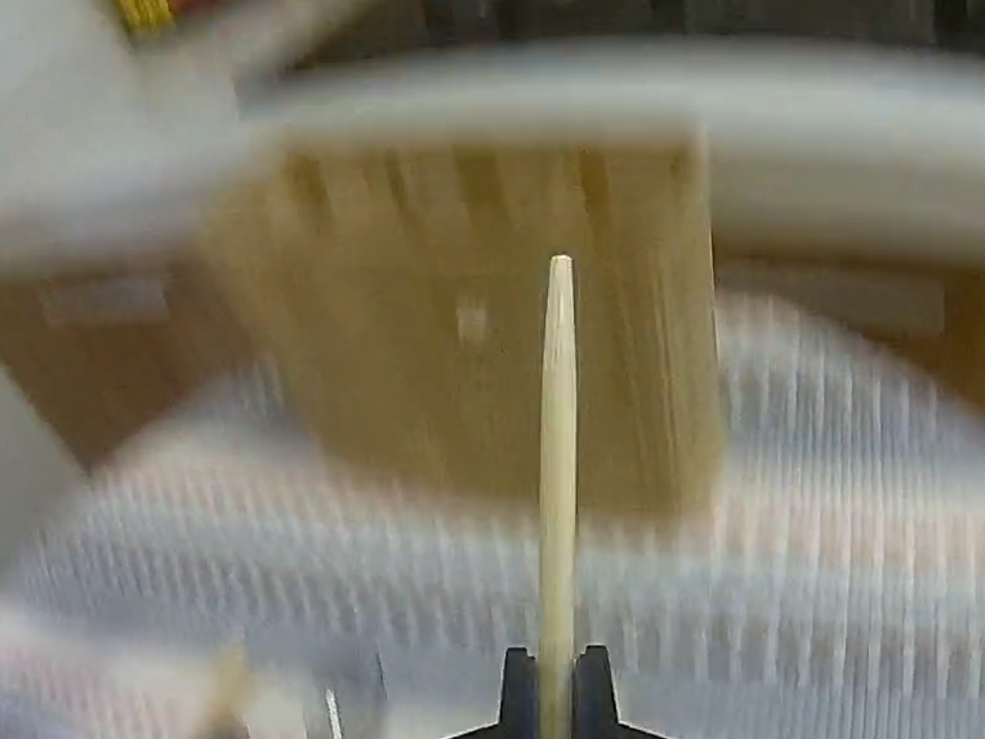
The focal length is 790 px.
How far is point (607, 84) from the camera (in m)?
0.363
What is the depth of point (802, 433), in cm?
34.2
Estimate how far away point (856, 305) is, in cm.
38.5
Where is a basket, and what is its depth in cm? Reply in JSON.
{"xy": [383, 274], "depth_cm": 25.3}
